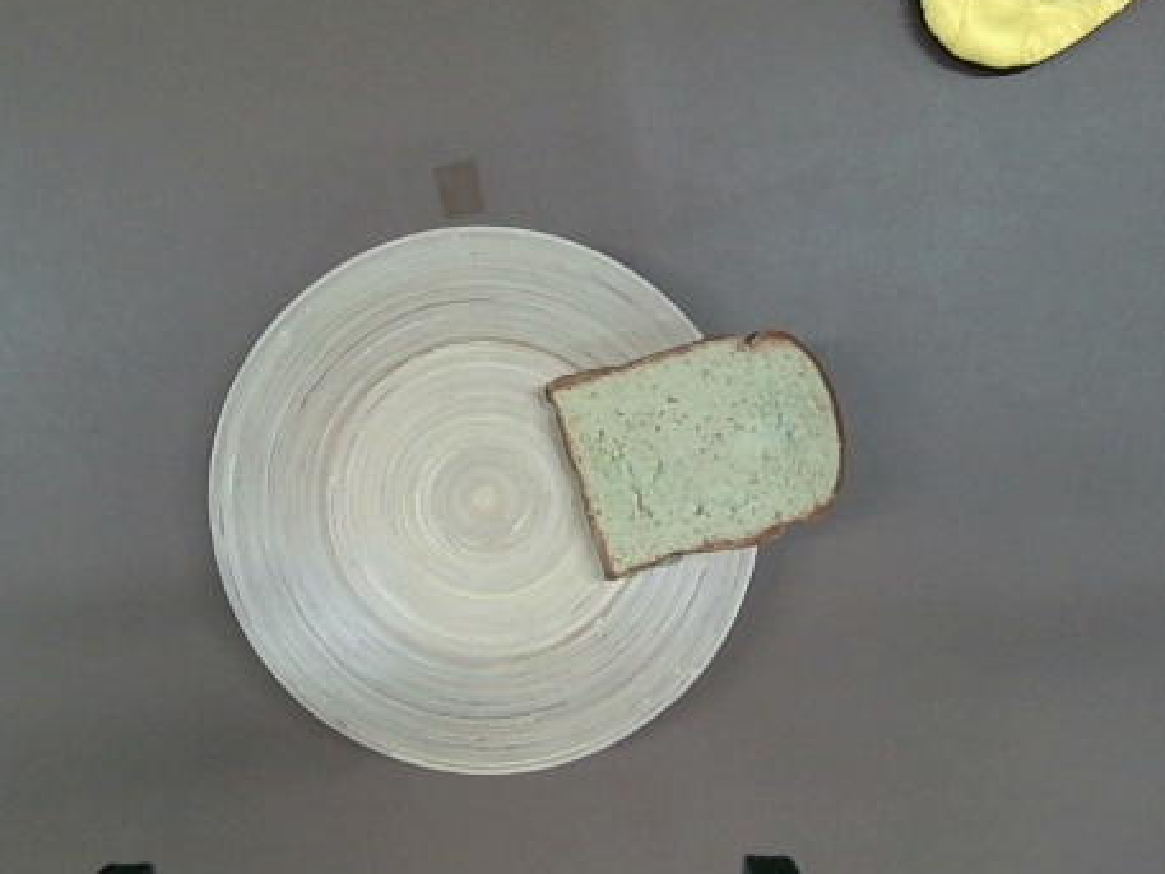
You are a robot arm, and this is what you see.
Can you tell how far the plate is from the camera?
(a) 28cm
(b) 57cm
(b)
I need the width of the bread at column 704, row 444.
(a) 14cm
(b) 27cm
(a)
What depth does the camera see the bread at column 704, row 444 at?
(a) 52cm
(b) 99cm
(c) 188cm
(a)
